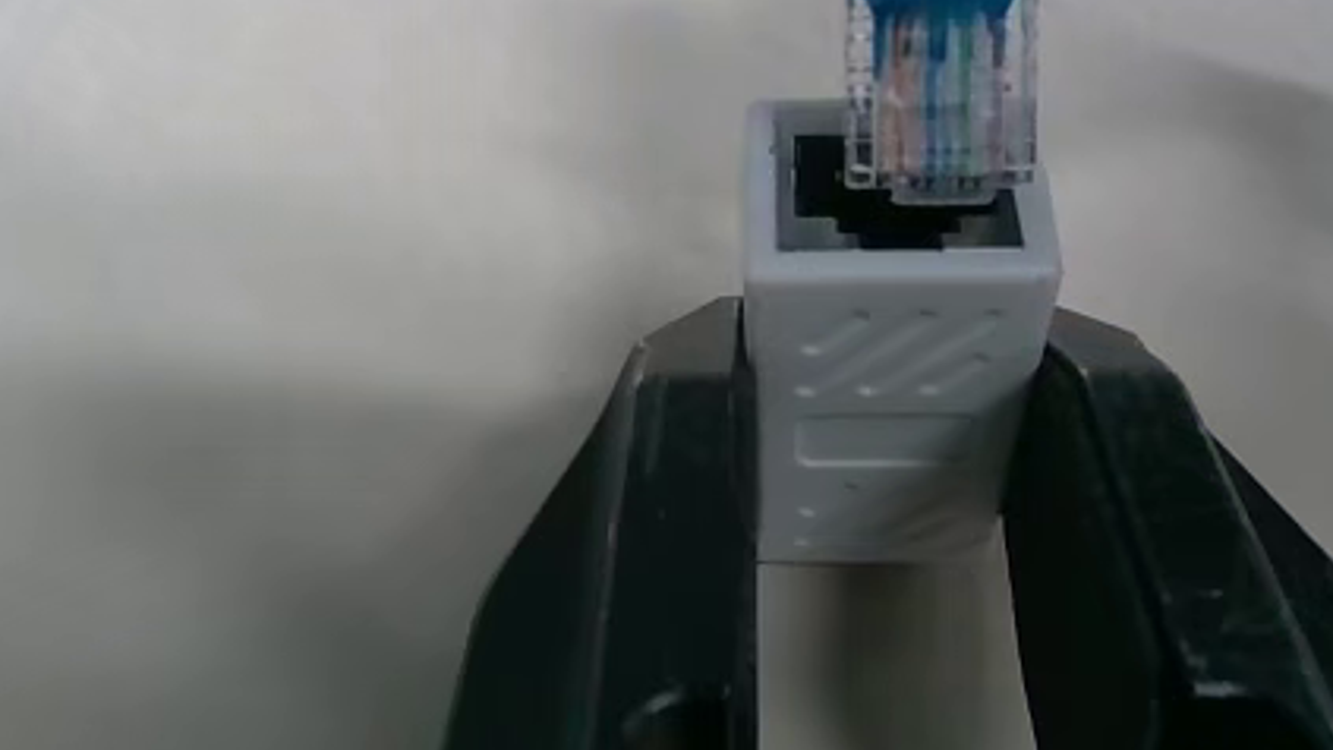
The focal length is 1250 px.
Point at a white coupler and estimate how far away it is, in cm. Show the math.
Position in the image: (893, 367)
Endpoints: (745, 330), (1047, 330)
Size in pixels = 1047 − 745 = 302 px
Actual size ≈ 2.0 cm
Depth = focal length × actual size / size in pixels = 1250 × 2.0 / 302 = 8.3 cm
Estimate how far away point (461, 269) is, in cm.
11.0
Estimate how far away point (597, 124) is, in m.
0.12
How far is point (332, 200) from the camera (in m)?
0.11
